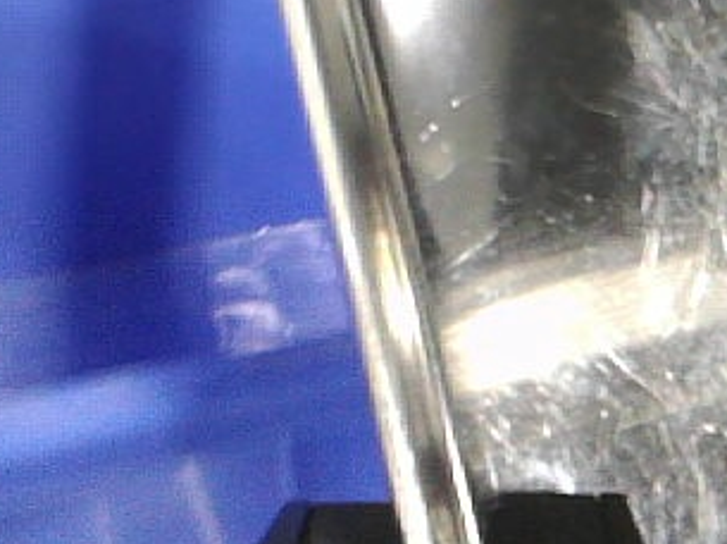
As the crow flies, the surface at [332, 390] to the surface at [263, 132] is thirty-seven centimetres.
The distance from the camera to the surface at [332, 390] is twenty-six centimetres.
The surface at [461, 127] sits seventeen centimetres from the camera.
